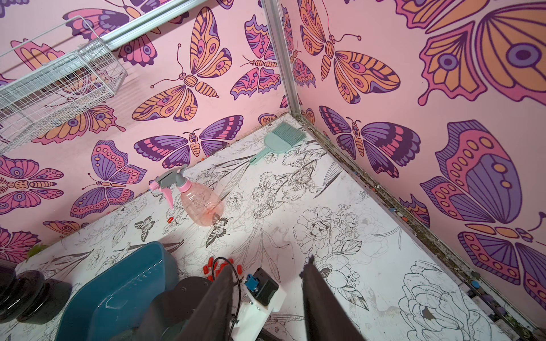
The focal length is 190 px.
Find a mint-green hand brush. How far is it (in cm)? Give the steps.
Pixel: (285, 136)
Edge pixels: (250, 164), (295, 128)
Span in the image = √((295 - 250)² + (164 - 128)²) = 58 px
Real span ≈ 18.9 cm
Distance from the camera = focal length · real span / span in the image = 190 · 18.9 / 58 = 61.9 cm
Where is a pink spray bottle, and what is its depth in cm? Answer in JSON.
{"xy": [202, 203], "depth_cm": 47.2}
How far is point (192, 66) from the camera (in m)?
0.579
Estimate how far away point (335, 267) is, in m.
0.364
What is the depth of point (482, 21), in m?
0.183
